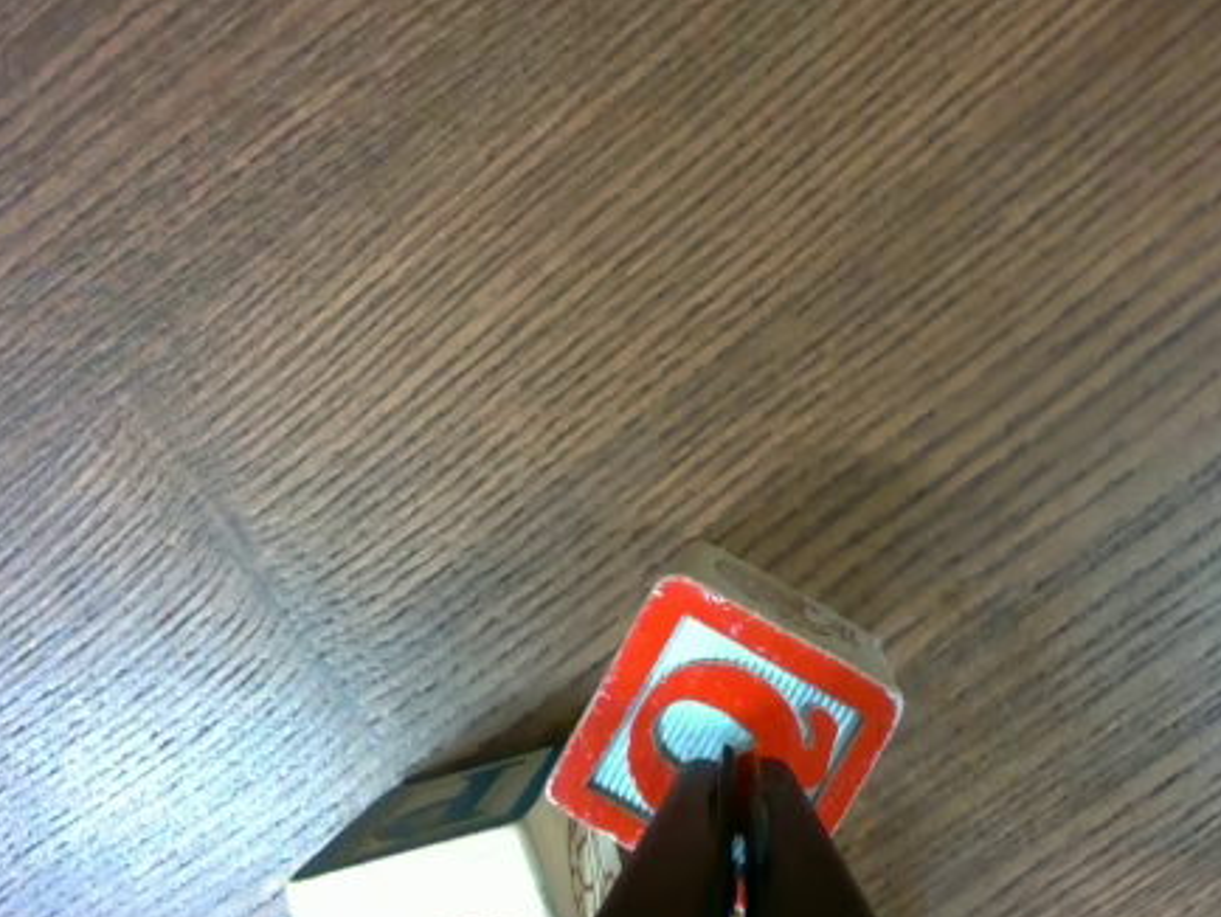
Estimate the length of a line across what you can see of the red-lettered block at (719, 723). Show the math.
Real size: about 2.9 cm
Endpoints: (614, 664), (852, 798)
Size in pixels = sqrt((852 - 614)^2 + (798 - 664)^2) = 273 px
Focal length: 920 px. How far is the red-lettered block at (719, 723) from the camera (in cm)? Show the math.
Depth = focal length * real size / size in pixels = 920 * 2.9 / 273 = 9.8 cm
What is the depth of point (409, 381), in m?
0.13
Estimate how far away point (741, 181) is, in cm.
12.5
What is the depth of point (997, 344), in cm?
12.5
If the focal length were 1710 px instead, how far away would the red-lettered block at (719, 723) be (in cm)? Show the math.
Depth = focal length * real size / size in pixels = 1710 * 2.9 / 273 = 18.2 cm
